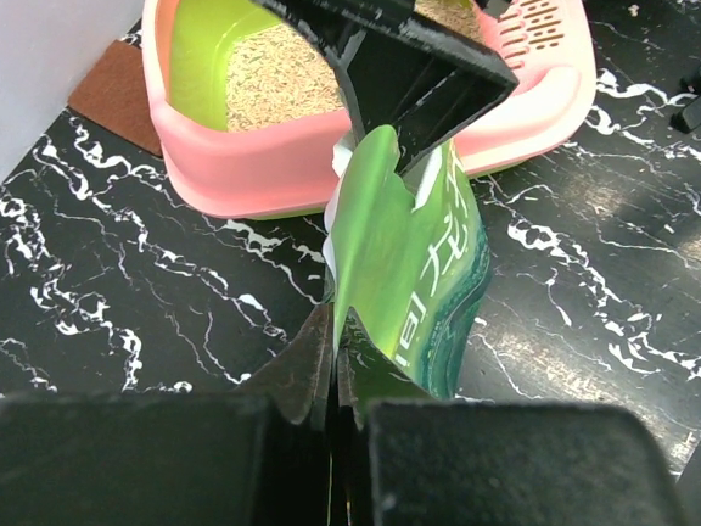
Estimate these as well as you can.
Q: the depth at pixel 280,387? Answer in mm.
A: 83 millimeters.
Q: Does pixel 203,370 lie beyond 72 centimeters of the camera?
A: No.
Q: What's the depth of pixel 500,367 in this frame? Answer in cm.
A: 39.7 centimeters.
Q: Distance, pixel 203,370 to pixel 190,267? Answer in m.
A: 0.103 meters.
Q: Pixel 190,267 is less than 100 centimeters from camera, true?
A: Yes.
